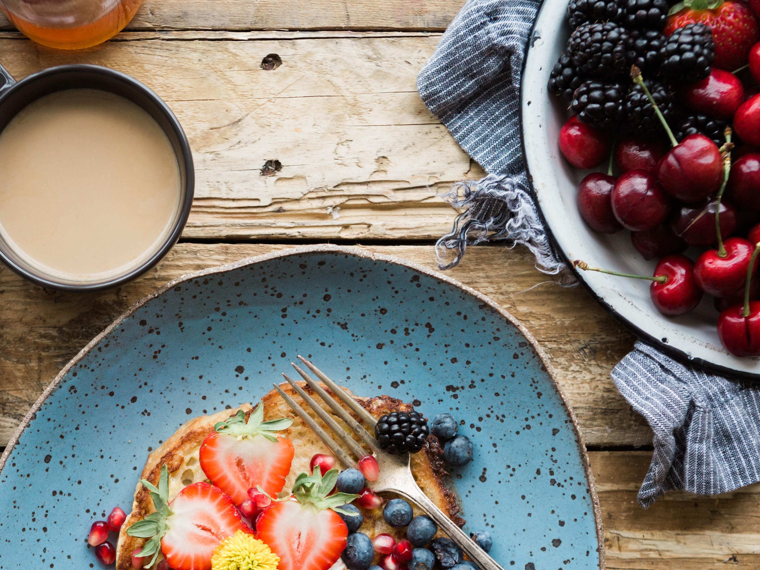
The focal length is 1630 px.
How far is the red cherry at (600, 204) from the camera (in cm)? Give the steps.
Endpoints: (594, 172), (604, 233)
Physical size ≈ 2.7 cm
Size in pixels = √((604 - 594)² + (233 - 172)²) = 62 px
Depth = focal length · physical size / size in pixels = 1630 · 2.7 / 62 = 71.0 cm
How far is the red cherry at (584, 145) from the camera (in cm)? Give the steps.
Endpoints: (559, 131), (606, 158)
Physical size ≈ 2.3 cm
Size in pixels = √((606 - 559)² + (158 - 131)²) = 54 px
Depth = focal length · physical size / size in pixels = 1630 · 2.3 / 54 = 69.4 cm
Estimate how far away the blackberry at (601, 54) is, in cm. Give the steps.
Endpoints: (567, 50), (626, 50)
Physical size ≈ 2.5 cm
Size in pixels = 626 - 567 = 59 px
Depth = focal length · physical size / size in pixels = 1630 · 2.5 / 59 = 69.1 cm
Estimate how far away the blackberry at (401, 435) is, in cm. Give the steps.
Endpoints: (374, 432), (429, 432)
Physical size ≈ 2.3 cm
Size in pixels = 429 - 374 = 55 px
Depth = focal length · physical size / size in pixels = 1630 · 2.3 / 55 = 68.2 cm
